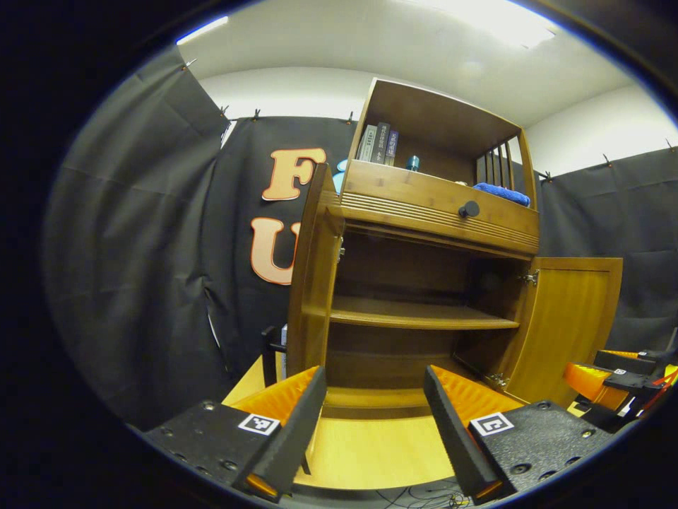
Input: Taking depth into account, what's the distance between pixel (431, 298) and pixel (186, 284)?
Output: Estimated: 101.8 centimeters.
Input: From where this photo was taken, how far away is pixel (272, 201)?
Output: Roughly 96.4 centimeters.
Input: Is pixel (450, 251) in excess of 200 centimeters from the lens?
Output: no
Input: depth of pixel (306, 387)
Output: About 10.6 centimeters.
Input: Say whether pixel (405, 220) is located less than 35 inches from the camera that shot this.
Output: yes
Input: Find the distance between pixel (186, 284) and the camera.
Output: I'd estimate 82.0 centimeters.
